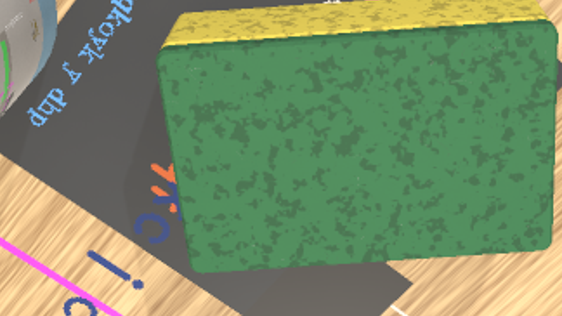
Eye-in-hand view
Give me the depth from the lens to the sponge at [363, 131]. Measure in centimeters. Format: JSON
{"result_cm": 25.6}
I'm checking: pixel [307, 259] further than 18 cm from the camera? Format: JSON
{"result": true}
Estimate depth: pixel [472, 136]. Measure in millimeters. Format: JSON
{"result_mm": 255}
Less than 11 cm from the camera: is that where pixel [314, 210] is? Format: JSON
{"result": false}
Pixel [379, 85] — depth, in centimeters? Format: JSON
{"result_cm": 25.0}
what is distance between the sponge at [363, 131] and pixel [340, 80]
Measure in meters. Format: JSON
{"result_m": 0.016}
